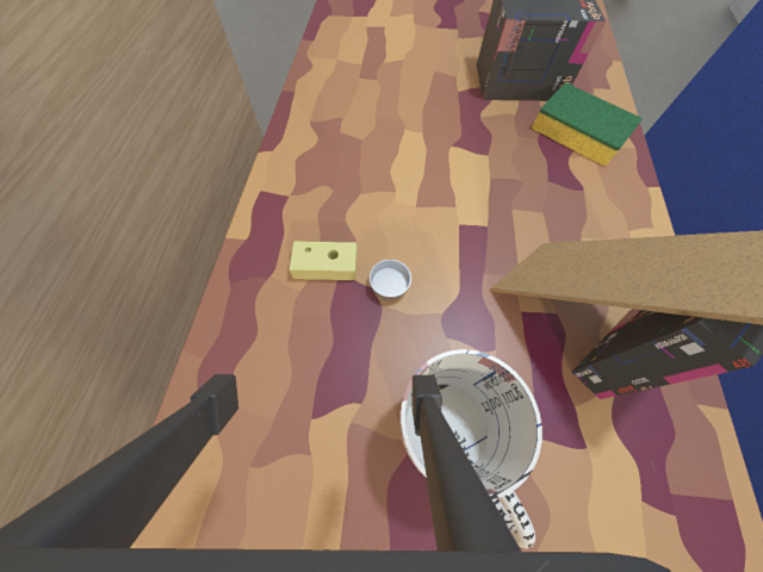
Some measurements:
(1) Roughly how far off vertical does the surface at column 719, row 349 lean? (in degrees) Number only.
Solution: 1
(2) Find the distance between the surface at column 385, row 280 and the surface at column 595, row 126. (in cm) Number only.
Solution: 33.0
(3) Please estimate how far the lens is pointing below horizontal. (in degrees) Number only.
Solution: 64
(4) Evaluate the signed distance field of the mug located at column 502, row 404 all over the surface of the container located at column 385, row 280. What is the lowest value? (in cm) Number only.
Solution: 8.4
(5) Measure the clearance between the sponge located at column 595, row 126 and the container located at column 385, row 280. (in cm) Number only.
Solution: 28.6
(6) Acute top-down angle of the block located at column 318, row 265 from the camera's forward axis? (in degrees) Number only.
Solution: 90
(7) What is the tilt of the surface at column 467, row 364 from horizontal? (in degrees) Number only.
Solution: 87
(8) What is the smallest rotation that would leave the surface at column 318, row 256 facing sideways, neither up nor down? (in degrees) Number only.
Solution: 90
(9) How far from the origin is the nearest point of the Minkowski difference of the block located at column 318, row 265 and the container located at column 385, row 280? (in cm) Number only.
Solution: 1.5
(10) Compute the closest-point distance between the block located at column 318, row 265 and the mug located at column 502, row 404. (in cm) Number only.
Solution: 12.4
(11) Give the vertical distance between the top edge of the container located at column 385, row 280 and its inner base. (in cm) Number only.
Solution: 1.3
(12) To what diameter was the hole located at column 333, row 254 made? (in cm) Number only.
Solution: 1.2
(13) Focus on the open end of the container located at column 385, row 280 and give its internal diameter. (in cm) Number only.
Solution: 4.0
